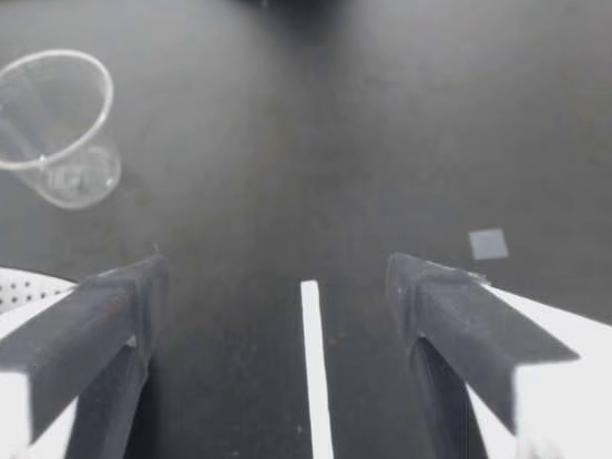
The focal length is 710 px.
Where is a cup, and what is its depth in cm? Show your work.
Location: (33, 120)
Edge pixels: (33, 55), (46, 198)
Span in pixels = √((46 − 33)² + (198 − 55)²) = 144 px
Actual span ≈ 9.0 cm
Distance = focal length × actual span ÷ span in pixels = 710 × 9.0 ÷ 144 = 44.4 cm
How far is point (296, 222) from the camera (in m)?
0.427
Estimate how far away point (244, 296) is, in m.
0.407
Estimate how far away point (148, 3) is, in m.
0.548
